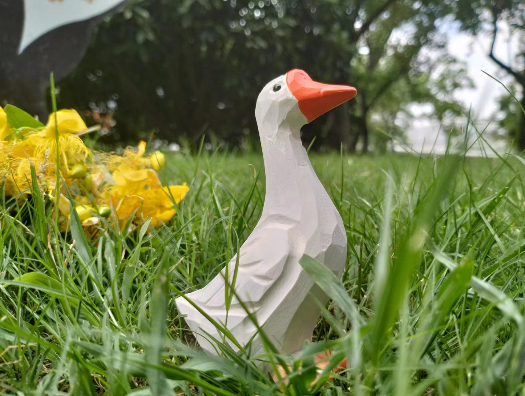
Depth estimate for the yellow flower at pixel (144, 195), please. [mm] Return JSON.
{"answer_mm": 266}
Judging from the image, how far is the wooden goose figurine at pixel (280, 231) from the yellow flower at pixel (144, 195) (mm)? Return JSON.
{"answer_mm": 105}
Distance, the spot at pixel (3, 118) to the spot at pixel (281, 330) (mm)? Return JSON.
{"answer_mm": 169}
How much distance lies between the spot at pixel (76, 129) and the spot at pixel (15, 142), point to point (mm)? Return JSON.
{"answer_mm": 28}
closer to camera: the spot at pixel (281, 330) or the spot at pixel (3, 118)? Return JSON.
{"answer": "spot at pixel (281, 330)"}
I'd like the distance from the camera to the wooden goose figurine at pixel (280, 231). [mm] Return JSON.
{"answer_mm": 185}
